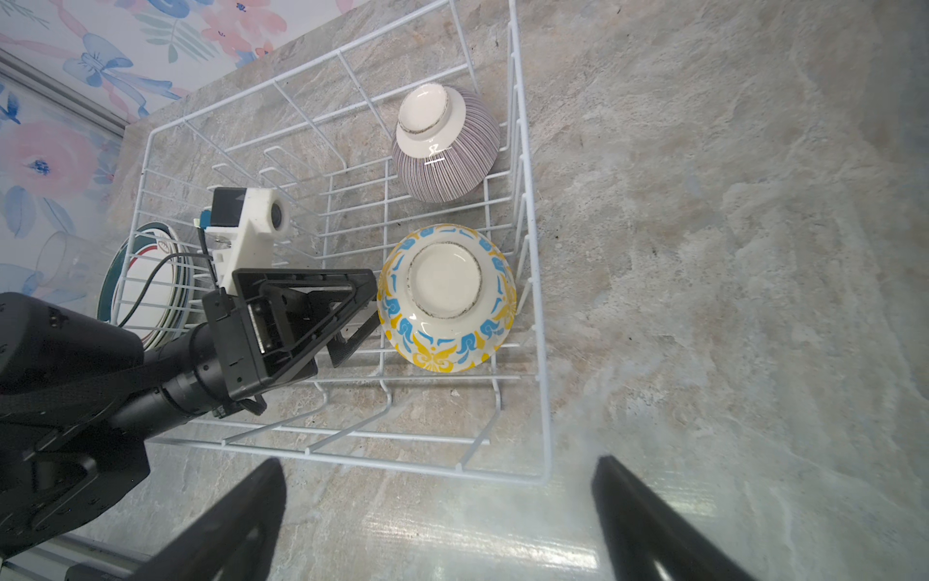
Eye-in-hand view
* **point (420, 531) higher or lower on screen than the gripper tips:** lower
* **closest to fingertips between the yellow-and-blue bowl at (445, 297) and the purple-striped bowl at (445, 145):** yellow-and-blue bowl
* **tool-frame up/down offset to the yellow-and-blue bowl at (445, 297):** 21 mm down
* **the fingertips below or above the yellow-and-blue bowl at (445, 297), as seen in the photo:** below
